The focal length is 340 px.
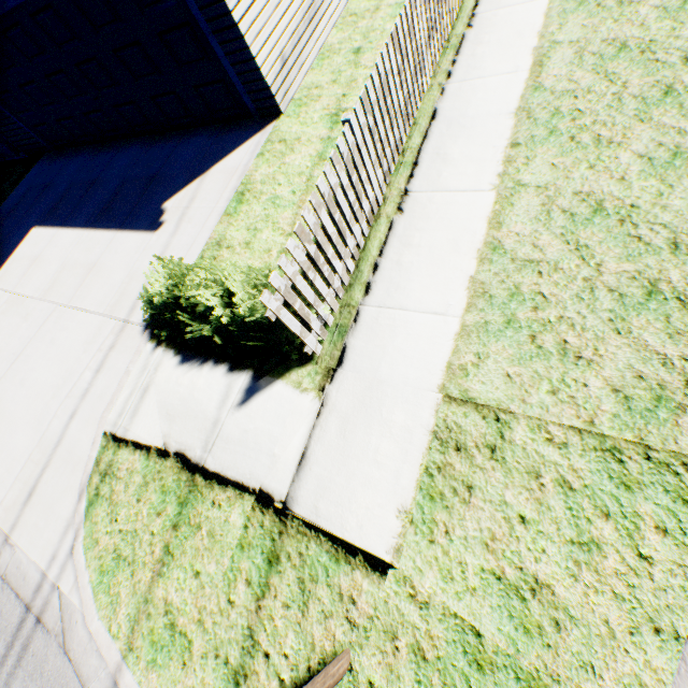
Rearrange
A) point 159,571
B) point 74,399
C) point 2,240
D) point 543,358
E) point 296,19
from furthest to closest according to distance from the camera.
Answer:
point 2,240, point 296,19, point 74,399, point 159,571, point 543,358

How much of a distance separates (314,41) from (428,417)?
8.35 meters

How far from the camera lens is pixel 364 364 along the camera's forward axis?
12.4 feet

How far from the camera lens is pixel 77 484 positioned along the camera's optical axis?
457cm

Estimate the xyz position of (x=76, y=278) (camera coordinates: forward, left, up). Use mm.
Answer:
(7082, 5500, 1339)

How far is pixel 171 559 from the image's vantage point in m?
3.59

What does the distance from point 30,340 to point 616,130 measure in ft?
32.2

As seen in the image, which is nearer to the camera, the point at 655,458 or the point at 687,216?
the point at 655,458

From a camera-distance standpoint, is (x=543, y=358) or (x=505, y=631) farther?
(x=543, y=358)

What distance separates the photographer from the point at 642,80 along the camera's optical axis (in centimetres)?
406

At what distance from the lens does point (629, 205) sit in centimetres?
346

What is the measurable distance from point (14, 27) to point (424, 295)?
10.7m

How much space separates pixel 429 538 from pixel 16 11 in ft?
38.9

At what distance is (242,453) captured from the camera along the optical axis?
3.84m

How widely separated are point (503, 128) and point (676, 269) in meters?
2.76

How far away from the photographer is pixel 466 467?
9.80ft

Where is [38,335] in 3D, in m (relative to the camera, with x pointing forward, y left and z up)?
(6.61, 5.88, 0.15)

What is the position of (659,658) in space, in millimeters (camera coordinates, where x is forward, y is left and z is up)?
(2148, -1971, -1964)

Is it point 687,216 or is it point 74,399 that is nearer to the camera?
point 687,216

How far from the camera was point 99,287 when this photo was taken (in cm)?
662

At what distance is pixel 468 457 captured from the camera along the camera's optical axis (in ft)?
9.88

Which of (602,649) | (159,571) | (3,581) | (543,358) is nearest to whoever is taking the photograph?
(602,649)

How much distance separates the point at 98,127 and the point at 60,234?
3494mm
